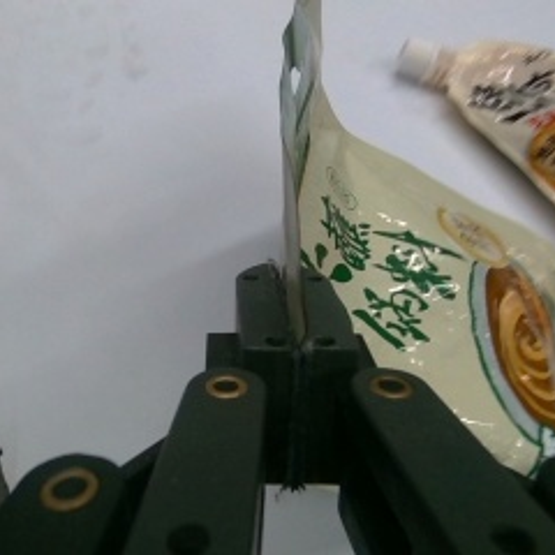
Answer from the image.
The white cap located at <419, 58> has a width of 2.1 cm.
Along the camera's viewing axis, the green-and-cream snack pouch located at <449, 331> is 17.4 cm out.
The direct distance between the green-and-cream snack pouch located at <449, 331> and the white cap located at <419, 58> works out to 16.3 cm.
